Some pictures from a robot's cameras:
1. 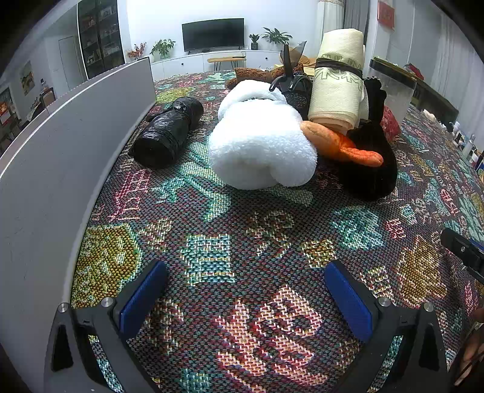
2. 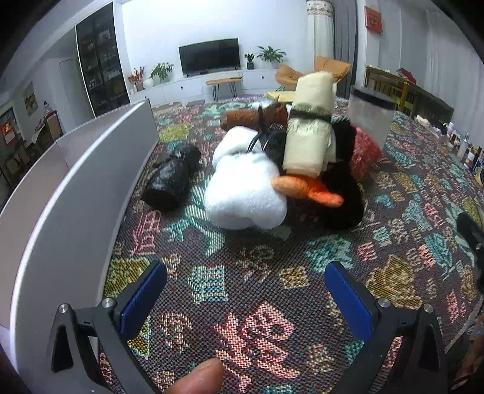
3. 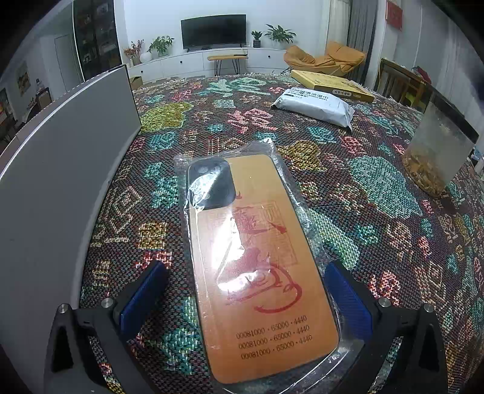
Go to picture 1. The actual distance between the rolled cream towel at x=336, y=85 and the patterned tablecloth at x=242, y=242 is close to 141mm.
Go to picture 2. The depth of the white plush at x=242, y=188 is 151mm.
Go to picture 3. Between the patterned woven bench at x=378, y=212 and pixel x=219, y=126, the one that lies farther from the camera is pixel x=219, y=126.
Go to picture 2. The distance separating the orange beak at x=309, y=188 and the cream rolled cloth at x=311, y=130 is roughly 54mm.
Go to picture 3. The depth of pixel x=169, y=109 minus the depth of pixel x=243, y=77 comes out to -98mm.
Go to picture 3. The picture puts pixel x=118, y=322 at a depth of 52mm.
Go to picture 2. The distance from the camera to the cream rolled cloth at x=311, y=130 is 156mm.
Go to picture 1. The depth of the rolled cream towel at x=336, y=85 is 109mm.
